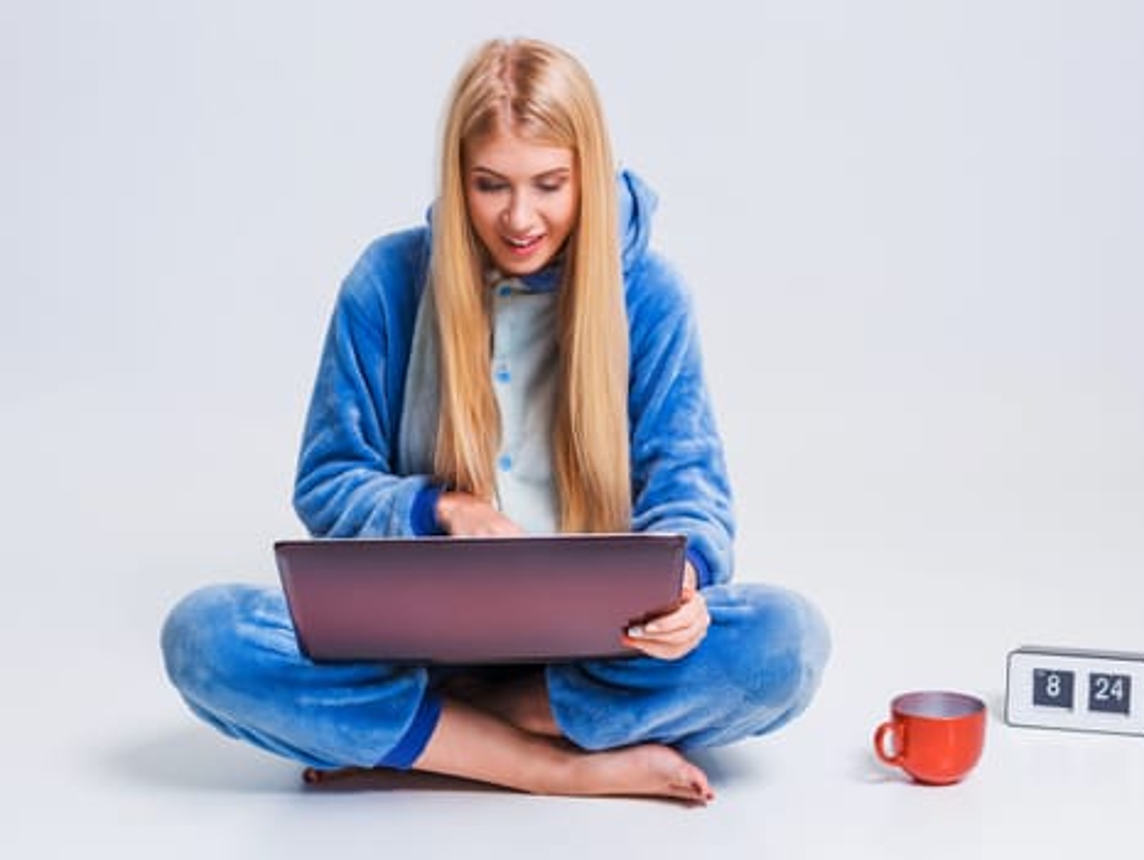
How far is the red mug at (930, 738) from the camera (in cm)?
247.5
